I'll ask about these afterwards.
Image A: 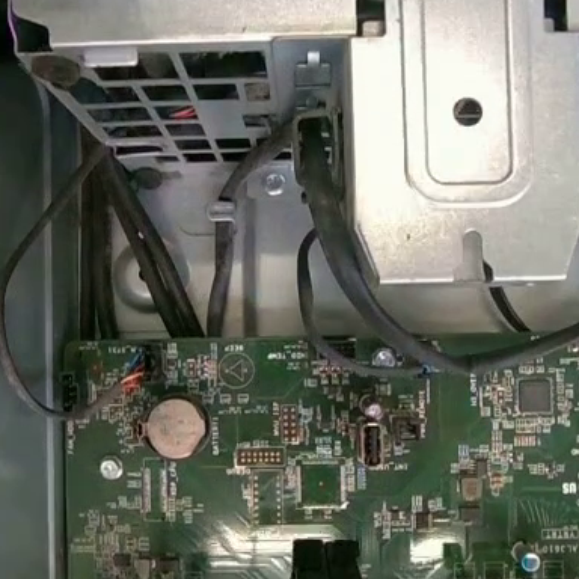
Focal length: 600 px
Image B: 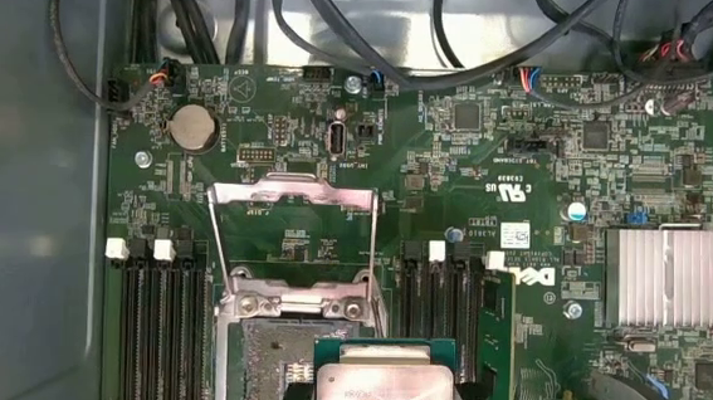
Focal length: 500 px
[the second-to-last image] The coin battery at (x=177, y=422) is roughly 0.021 m across.
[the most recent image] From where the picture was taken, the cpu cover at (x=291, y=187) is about 0.222 m away.
